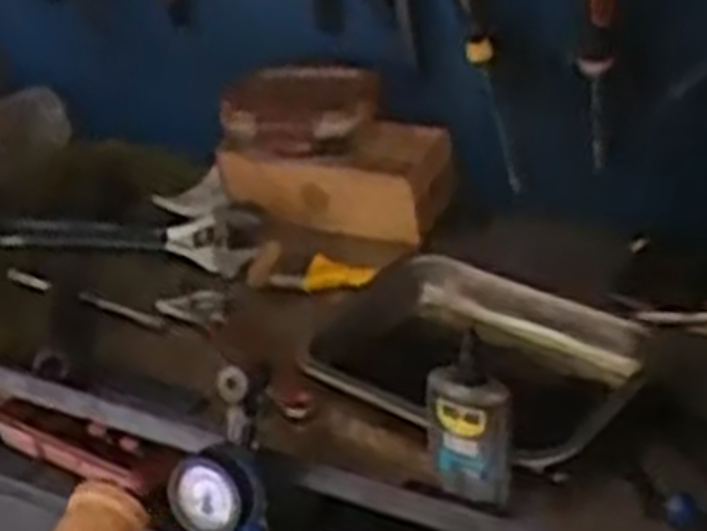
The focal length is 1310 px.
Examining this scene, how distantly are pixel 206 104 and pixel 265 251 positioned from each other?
0.801ft

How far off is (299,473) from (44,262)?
41.2cm

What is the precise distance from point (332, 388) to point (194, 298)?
20.8cm

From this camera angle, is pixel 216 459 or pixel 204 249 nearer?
pixel 216 459

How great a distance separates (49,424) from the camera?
3.647 ft

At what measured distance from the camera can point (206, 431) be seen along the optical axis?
0.977 meters

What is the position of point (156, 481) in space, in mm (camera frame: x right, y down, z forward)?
(-162, 177, 1055)

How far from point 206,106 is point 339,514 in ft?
1.853

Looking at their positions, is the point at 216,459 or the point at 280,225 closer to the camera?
the point at 216,459

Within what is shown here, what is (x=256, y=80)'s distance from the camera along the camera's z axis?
48.48 inches

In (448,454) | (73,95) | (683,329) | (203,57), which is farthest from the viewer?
(73,95)

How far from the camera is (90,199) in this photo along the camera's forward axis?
1344mm

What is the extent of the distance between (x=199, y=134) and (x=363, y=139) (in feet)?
0.983

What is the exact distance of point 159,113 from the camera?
1433mm

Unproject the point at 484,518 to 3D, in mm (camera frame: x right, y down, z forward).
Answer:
(88, 170, 878)

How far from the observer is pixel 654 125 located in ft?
3.659

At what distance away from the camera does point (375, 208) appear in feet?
4.011

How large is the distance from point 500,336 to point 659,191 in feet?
0.725

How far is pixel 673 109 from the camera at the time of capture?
3.598ft

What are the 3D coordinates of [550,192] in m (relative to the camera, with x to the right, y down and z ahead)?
(0.182, -0.067, 1.233)

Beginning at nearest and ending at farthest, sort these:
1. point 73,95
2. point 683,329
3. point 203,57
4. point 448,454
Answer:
point 448,454, point 683,329, point 203,57, point 73,95

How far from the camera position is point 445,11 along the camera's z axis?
3.827 ft
